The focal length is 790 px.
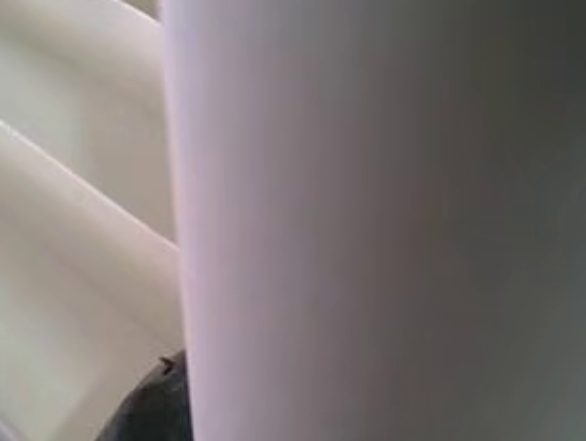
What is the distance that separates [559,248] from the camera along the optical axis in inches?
1.82

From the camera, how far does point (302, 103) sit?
0.047 metres

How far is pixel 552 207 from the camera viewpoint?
45 mm

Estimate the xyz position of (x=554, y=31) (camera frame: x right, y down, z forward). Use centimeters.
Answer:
(1.4, -1.0, 4.1)

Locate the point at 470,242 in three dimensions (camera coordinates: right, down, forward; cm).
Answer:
(1.1, 0.1, 4.7)

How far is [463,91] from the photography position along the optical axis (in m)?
0.043

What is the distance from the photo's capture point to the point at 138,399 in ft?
0.229

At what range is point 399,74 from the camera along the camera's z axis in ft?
0.142

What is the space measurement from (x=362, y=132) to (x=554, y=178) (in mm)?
11

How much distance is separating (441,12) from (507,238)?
0.046 feet

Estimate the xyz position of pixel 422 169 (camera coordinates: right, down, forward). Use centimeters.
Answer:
(0.8, -0.3, 4.5)

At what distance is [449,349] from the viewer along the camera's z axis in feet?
0.165

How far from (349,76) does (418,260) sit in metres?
0.012

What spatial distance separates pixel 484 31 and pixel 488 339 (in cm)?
2.0

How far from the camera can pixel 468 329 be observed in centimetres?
4.9

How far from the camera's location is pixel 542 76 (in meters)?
0.042
